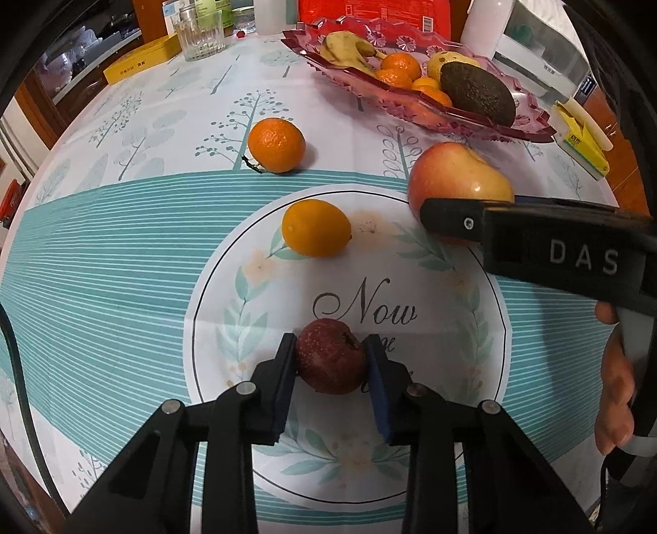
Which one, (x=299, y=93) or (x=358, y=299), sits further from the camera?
(x=299, y=93)

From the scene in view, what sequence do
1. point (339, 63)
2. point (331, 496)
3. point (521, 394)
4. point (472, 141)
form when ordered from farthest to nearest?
point (472, 141), point (339, 63), point (521, 394), point (331, 496)

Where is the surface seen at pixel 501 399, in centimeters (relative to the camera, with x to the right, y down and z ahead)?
(11.4, 7.9, 12.1)

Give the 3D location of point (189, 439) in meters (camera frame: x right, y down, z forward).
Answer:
(-0.044, 0.052, 0.060)

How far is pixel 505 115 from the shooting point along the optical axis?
13.7cm

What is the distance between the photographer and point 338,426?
0.379 ft

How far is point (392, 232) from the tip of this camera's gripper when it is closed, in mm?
81

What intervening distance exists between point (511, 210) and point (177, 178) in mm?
212

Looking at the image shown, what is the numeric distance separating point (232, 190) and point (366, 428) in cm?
17.2

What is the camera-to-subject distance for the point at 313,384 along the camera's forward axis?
0.102 metres

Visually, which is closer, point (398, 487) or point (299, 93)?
point (398, 487)

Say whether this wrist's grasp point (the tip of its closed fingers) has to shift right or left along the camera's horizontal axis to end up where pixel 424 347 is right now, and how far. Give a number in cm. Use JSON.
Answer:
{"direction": "right", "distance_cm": 5.5}

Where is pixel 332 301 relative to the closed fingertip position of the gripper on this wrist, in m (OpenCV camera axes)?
(0.003, -0.022, 0.008)

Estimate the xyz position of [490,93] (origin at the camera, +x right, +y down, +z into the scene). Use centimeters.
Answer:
(13.3, -15.0, 13.0)

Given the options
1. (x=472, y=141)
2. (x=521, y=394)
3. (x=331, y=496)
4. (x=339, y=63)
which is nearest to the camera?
(x=331, y=496)

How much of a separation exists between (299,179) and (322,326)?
108 millimetres

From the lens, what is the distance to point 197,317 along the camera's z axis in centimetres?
13.0

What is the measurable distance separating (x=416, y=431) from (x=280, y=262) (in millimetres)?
113

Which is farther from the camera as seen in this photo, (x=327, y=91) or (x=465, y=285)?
(x=327, y=91)

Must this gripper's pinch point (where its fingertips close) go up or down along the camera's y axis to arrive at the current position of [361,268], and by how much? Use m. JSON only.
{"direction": "up", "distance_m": 0.041}

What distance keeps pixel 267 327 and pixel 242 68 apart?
333 mm

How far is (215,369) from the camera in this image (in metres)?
0.122

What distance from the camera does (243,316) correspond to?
0.436 ft

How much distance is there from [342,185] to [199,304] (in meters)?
0.121

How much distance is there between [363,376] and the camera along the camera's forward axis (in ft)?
0.341

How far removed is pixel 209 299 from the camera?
0.135 metres

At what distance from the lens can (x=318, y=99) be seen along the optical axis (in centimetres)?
20.5
